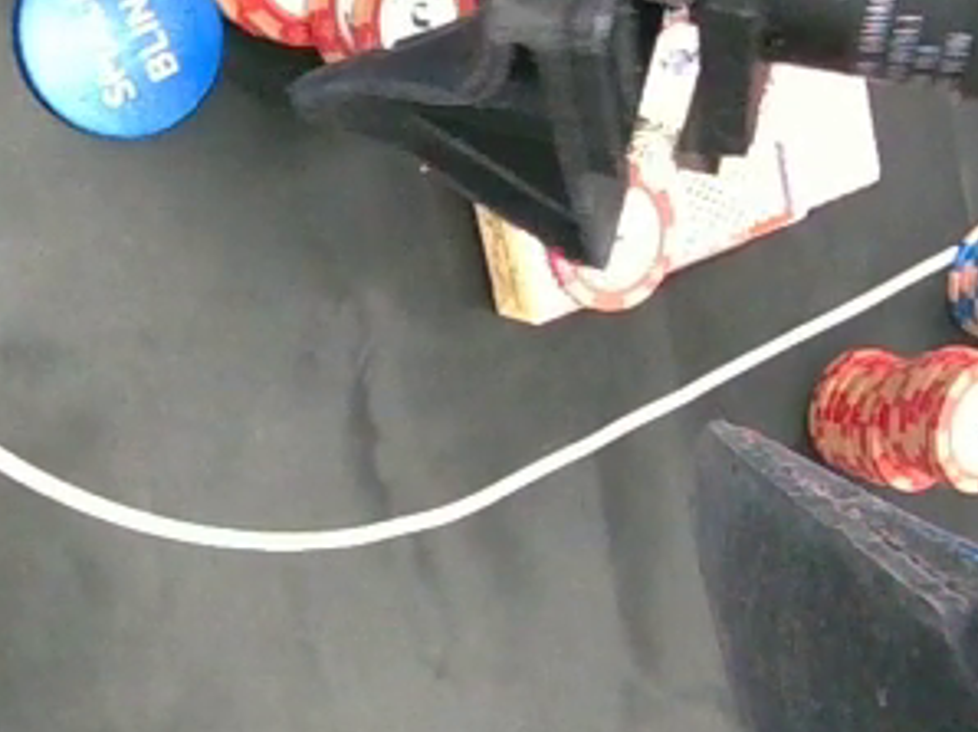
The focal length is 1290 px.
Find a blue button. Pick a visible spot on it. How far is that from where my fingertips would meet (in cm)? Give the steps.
Where the fingertips would meet: pixel (314, 453), depth ≈ 14.9 cm
Blue button: pixel (116, 8), depth ≈ 30.0 cm
Ahead = object depth − fingertip depth = 30.0 − 14.9 = 15.1 cm
Right of the fingertips ≈ -4.8 cm
Down from the fingertips ≈ -8.5 cm
Total distance = √(ahead² + right² + down²) = √(15.1² + (-4.8)² + (-8.5)²) = 18.0 cm
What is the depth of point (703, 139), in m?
0.25
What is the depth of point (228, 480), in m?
0.33
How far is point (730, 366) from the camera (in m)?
0.40
